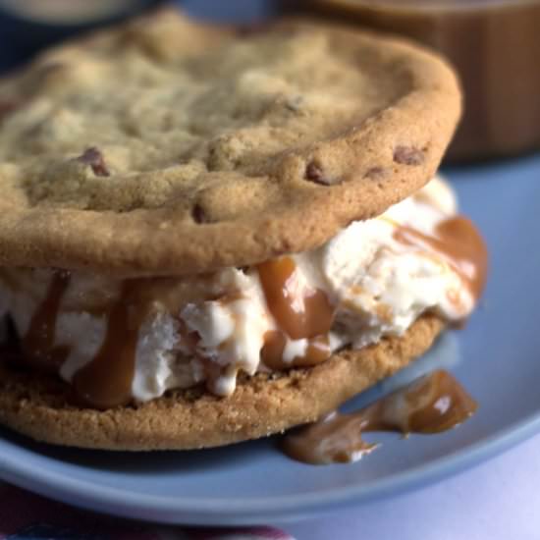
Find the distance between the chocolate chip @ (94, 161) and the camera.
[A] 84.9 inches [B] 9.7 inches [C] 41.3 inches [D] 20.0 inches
B
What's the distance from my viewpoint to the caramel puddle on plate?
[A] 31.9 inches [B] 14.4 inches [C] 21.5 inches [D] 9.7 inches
D
